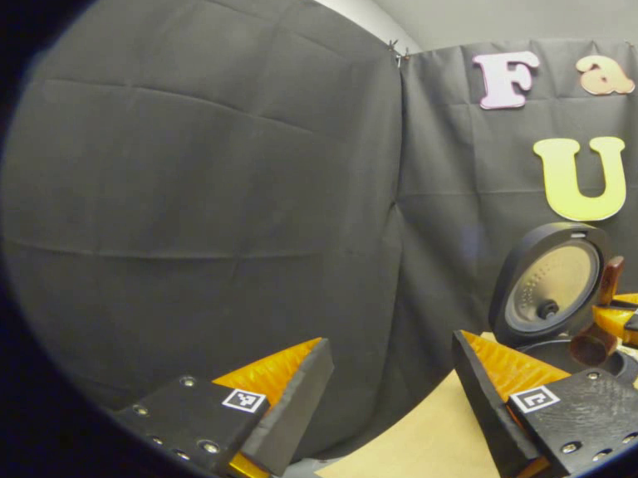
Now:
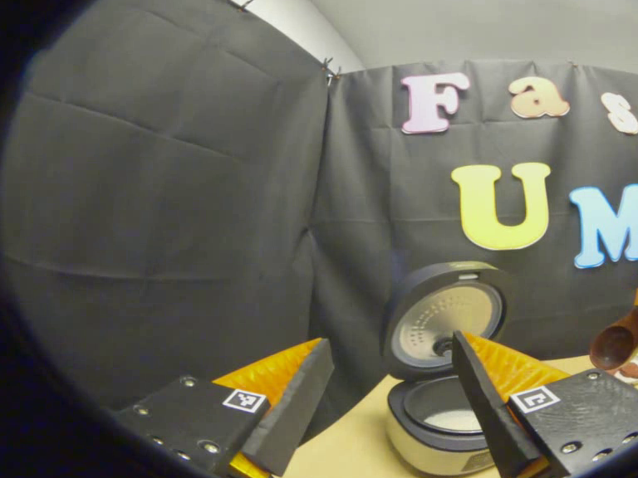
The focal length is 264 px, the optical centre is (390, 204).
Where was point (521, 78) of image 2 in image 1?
[586, 56]
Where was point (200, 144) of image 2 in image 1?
[287, 122]
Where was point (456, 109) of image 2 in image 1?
[530, 85]
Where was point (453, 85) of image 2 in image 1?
[523, 62]
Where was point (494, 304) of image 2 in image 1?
[593, 267]
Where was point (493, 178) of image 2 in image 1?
[573, 150]
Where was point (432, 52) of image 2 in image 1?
[488, 31]
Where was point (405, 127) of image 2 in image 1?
[484, 103]
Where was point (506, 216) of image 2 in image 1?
[587, 187]
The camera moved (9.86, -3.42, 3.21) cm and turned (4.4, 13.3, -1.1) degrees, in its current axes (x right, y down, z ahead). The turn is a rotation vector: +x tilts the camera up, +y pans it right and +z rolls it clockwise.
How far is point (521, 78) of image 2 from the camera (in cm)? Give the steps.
In image 1: (586, 56)
Lens distortion: too large to triangulate
Depth by eye ≈ 99.8 cm
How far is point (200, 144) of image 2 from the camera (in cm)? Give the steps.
In image 1: (287, 122)
Lens distortion: too large to triangulate
Depth by eye ≈ 62.4 cm
